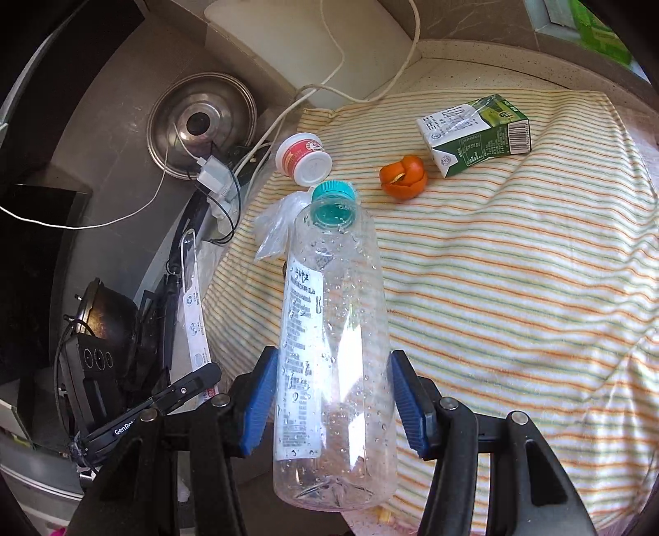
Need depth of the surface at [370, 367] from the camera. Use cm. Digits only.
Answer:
9.8
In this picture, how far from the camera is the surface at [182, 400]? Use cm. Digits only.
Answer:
17.0
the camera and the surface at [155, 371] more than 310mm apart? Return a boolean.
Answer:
true
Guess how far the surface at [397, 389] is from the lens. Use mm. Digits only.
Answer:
94
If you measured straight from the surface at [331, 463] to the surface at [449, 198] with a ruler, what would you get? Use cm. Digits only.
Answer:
22.8
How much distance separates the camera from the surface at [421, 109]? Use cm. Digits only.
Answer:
27.8
